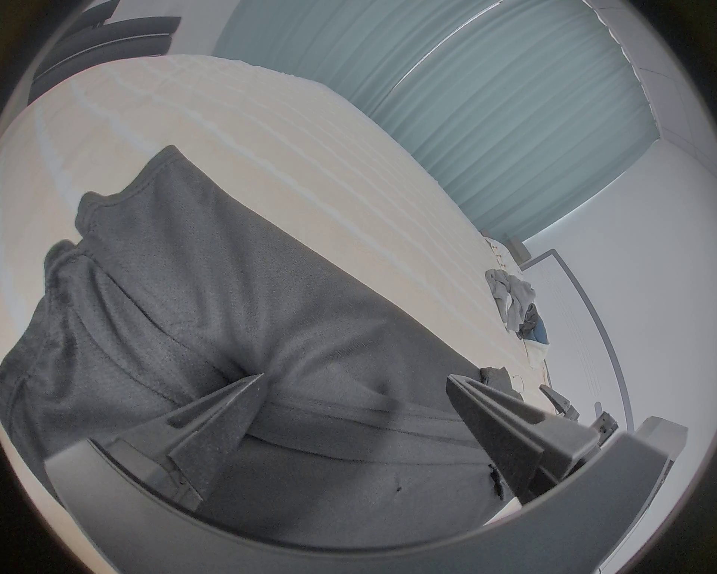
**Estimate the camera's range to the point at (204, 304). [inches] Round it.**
about 3 inches

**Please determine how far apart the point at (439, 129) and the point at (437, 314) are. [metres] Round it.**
about 1.50 metres

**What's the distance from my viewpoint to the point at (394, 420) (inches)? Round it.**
about 5 inches

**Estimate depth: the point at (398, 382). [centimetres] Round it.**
about 14 centimetres

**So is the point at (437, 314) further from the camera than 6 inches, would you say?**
yep

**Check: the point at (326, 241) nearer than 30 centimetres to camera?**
yep

